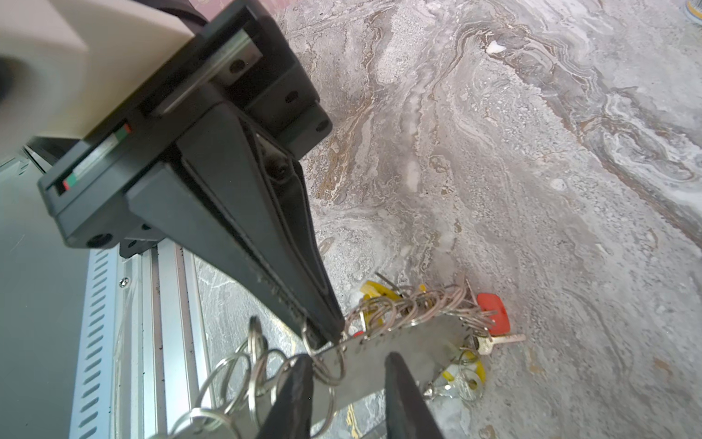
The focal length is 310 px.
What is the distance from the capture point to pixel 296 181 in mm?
140

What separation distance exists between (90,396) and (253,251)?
0.965 ft

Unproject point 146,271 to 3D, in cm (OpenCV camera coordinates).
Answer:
(-21.8, 5.0, 33.5)

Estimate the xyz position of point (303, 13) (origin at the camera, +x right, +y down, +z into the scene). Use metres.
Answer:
(-0.084, -0.338, 0.517)

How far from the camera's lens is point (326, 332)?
0.110 metres

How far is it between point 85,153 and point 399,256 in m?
0.206

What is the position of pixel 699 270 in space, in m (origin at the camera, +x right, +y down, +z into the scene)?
(0.210, 0.028, 0.194)

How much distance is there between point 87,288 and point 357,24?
18.37 inches

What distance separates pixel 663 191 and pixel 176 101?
11.83 inches

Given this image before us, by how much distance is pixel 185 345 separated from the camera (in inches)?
11.02

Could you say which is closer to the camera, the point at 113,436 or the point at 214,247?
the point at 214,247

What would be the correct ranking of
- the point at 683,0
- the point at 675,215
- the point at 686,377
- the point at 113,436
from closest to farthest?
the point at 686,377 → the point at 675,215 → the point at 113,436 → the point at 683,0

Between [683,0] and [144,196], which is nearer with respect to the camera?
[144,196]

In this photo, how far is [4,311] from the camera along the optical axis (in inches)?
14.68

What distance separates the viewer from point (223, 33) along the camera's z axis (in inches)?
4.05

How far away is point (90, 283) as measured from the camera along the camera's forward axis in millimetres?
350

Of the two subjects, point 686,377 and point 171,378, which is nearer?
point 686,377

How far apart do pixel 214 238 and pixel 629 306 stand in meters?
0.238

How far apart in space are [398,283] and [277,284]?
0.508 ft

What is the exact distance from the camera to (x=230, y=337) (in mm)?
270

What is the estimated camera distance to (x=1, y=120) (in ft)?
0.192

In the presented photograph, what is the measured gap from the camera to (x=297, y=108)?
0.465ft

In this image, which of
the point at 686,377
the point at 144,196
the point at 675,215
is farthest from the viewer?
the point at 675,215
